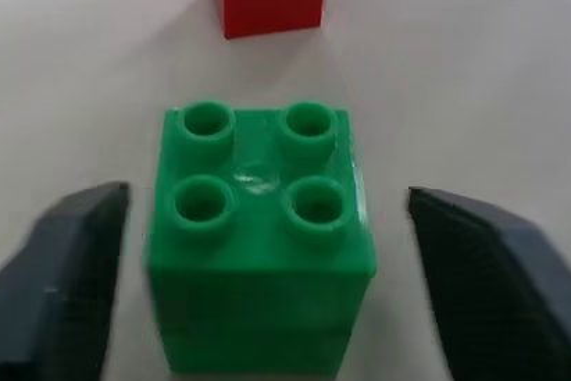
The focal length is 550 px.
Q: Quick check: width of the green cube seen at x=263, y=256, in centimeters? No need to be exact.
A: 3 cm
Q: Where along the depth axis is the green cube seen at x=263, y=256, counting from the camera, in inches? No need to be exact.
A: 3 in
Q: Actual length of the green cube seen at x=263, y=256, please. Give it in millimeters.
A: 46 mm
